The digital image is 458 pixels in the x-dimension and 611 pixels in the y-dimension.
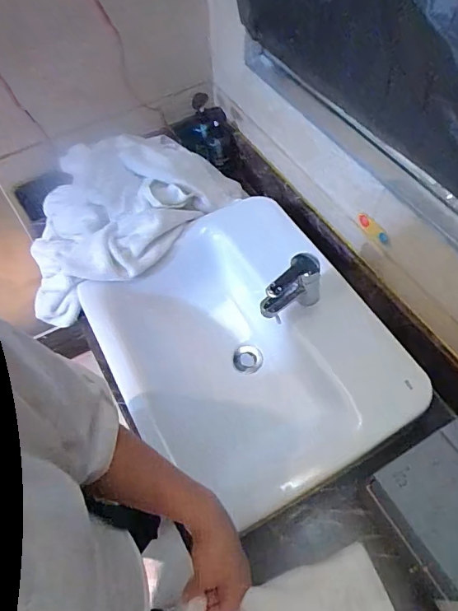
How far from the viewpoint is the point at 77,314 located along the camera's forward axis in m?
0.90

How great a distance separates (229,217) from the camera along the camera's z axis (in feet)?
3.04

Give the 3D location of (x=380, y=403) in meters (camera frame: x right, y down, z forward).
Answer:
(0.245, 0.158, 0.736)

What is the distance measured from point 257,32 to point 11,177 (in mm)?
570

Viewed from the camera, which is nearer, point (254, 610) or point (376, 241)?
point (254, 610)

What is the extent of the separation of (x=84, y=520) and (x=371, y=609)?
49.5 cm

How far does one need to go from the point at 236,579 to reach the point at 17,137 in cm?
85.6

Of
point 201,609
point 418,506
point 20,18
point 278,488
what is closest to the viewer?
point 201,609

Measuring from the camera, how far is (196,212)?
91.5 cm

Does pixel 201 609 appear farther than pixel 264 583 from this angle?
No

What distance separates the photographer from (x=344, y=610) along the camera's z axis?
25.09 inches

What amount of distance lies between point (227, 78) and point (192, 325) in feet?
1.67

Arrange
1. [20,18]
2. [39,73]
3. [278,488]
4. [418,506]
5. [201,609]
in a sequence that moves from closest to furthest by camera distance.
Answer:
[201,609] → [418,506] → [278,488] → [20,18] → [39,73]

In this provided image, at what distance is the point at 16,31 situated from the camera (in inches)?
31.71

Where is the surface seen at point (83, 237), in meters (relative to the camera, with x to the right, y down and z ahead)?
(-0.281, -0.132, 0.886)

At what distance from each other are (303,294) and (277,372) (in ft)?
0.62

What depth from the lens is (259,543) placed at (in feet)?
2.33

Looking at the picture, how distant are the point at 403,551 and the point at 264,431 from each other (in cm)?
26.8

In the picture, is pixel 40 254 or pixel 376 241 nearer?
pixel 376 241

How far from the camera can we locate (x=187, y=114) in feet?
3.34

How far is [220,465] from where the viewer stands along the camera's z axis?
28.03 inches

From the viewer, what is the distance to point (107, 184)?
34.74 inches

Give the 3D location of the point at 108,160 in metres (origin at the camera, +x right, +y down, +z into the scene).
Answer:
(-0.234, -0.282, 0.887)
